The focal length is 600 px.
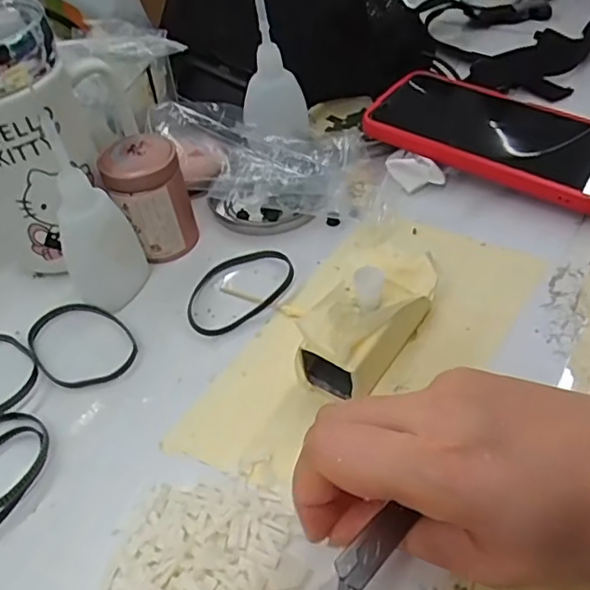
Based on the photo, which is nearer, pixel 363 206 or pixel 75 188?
pixel 75 188

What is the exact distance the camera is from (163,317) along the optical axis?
1.105ft

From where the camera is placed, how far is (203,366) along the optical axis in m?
0.312

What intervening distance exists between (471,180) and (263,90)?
0.150 m

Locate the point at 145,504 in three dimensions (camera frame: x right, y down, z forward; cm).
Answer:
(-6.4, 9.1, 26.0)

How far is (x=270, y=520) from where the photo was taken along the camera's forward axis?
24.9cm

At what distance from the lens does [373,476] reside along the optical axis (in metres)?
0.189

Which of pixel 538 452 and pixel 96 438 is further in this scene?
pixel 96 438

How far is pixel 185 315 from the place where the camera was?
336 mm

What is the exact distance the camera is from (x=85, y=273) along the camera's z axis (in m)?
0.333

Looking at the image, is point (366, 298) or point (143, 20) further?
point (143, 20)

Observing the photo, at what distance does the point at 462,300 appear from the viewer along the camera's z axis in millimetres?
327

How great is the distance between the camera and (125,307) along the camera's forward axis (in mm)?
345

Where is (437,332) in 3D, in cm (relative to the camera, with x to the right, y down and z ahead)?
(7.4, 2.0, 31.2)

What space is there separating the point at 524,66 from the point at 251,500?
39.1 cm

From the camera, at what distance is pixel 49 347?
0.330m

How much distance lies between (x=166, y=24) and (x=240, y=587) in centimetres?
45.0

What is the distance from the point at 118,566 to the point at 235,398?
9.0 centimetres

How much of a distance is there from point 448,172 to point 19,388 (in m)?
0.289

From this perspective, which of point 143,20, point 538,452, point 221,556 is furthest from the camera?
point 143,20

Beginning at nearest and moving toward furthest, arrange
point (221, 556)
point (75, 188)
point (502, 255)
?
point (221, 556), point (75, 188), point (502, 255)

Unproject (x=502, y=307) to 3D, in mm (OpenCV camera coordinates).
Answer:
(111, 7, 324)

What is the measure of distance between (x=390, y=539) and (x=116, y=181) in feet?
0.781
